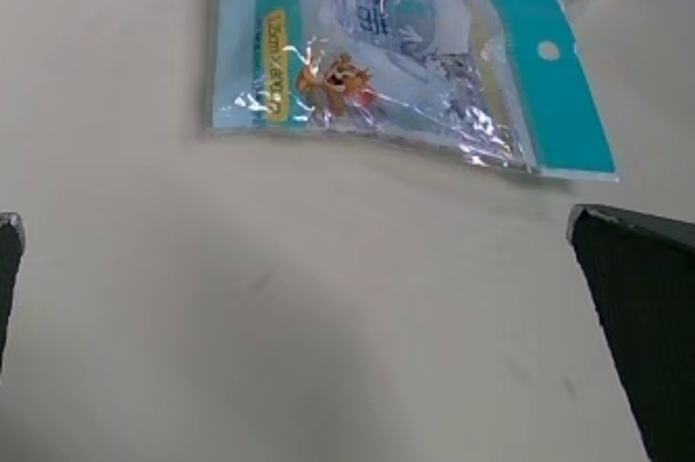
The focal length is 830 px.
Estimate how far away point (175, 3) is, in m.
0.193
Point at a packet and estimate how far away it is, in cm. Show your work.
Position in the image: (363, 32)
Edge pixels: (217, 19), (582, 69)
Apparent span = √((582 − 217)² + (69 − 19)²) = 368 px
True span ≈ 9.1 cm
Depth = focal length × true span / apparent span = 830 × 9.1 / 368 = 20.5 cm
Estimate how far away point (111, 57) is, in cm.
17.8
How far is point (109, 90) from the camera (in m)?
0.172
